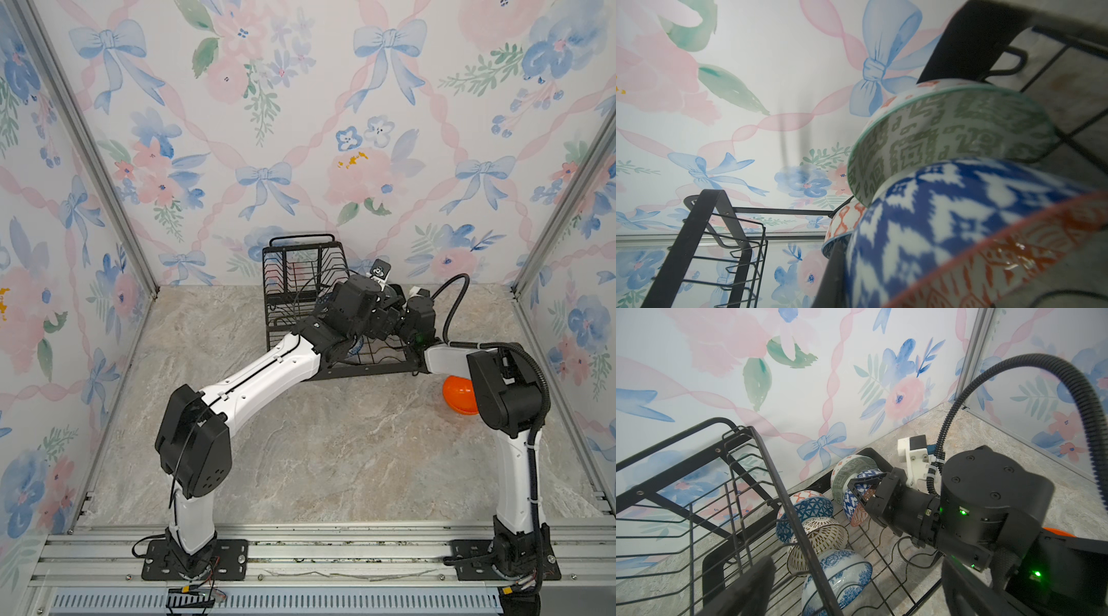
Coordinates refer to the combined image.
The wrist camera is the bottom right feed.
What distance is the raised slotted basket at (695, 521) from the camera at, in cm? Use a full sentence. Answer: From the lens, the raised slotted basket at (695, 521) is about 26.8cm away.
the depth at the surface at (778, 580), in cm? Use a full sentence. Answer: The range from the camera to the surface at (778, 580) is 34.9cm.
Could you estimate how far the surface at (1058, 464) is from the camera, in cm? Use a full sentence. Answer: The camera sees the surface at (1058, 464) at a depth of 39.9cm.
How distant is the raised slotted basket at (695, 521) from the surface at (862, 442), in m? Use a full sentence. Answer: In the real scene, the surface at (862, 442) and the raised slotted basket at (695, 521) are separated by 0.407m, point to point.
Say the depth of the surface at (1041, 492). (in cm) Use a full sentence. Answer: The surface at (1041, 492) lies at roughly 11.3cm from the camera.
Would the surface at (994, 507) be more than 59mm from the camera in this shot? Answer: yes
